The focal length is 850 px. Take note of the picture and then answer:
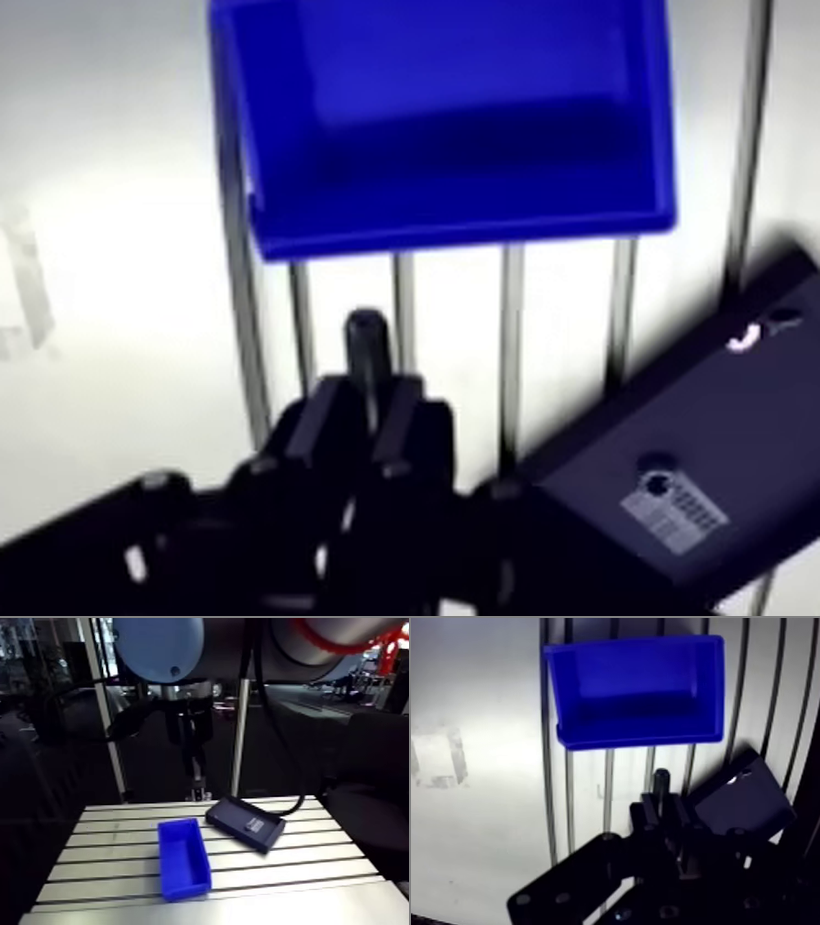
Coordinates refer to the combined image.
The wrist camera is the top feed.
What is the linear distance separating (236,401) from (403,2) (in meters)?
0.21

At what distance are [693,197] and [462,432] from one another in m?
0.16

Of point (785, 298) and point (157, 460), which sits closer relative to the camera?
point (785, 298)

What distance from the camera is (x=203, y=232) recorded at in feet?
1.25

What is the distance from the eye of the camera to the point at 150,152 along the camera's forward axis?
368 millimetres

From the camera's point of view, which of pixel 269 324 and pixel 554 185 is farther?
pixel 269 324

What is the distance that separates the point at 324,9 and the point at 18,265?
0.21 metres

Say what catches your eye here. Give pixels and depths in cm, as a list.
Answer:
- dark tray (737,449): 39.0 cm

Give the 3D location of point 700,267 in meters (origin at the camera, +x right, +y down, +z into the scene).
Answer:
(0.129, -0.018, 0.360)

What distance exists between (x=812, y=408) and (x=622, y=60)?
0.19 m

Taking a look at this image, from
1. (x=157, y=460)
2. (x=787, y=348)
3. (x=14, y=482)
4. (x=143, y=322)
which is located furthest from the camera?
(x=14, y=482)

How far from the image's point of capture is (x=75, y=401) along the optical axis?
1.433ft

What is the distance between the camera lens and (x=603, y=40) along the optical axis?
325 millimetres

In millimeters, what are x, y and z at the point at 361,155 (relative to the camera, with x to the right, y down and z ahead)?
(-21, -66, 361)

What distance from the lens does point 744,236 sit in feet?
1.16

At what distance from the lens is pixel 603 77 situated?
33.2 cm

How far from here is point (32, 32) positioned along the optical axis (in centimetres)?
35.2

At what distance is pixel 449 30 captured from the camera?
333mm
